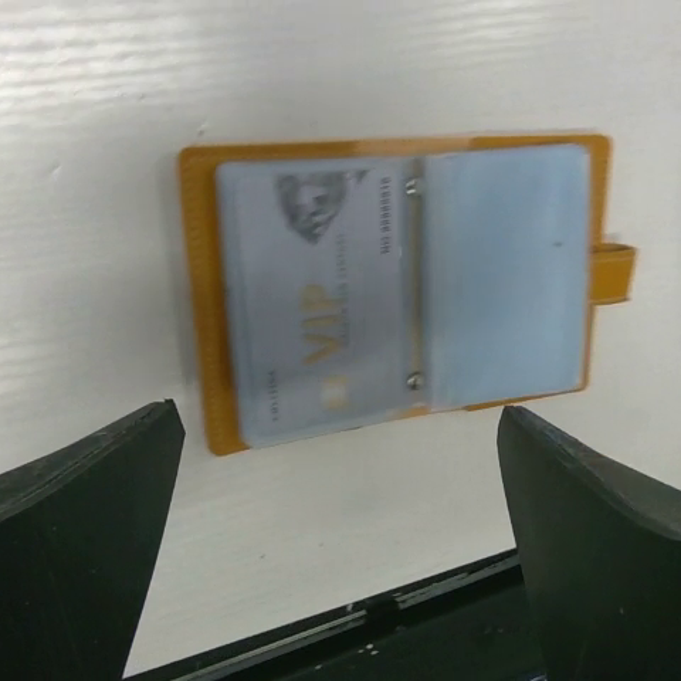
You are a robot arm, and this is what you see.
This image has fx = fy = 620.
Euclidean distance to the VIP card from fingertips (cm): 6
